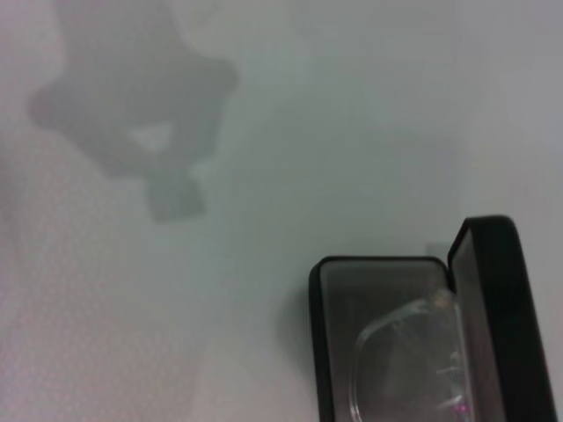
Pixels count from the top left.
Quick one: depth of the spot at pixel <52, 24>? Answer: about 264 mm
Quick one: depth of the spot at pixel <232, 331>? Answer: about 234 mm
Quick one: depth of the spot at pixel <541, 133>? Answer: about 325 mm
Quick one: depth of the spot at pixel <269, 304>? Answer: about 243 mm
